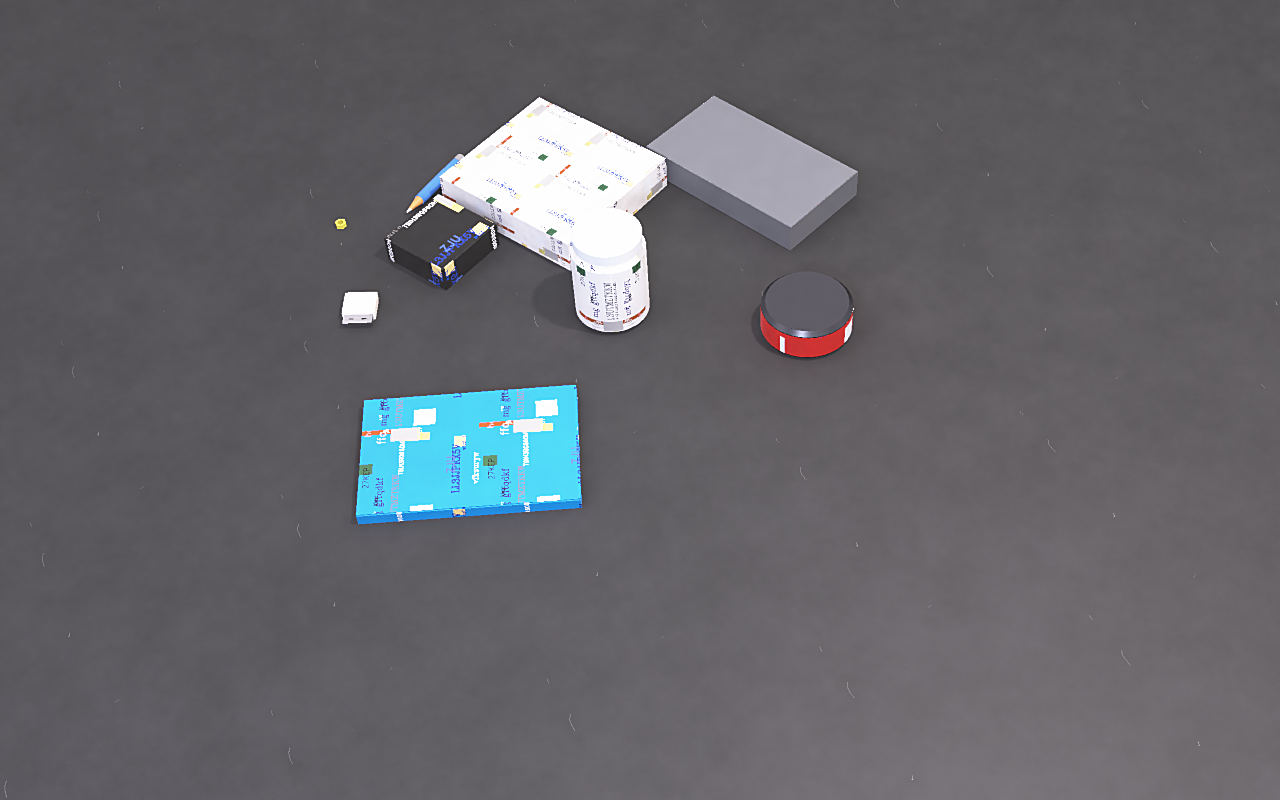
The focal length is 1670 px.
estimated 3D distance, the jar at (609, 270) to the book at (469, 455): 0.2 m.
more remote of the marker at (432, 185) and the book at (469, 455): The marker.
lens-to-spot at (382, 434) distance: 1.5 m.
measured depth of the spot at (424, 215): 1.6 m.
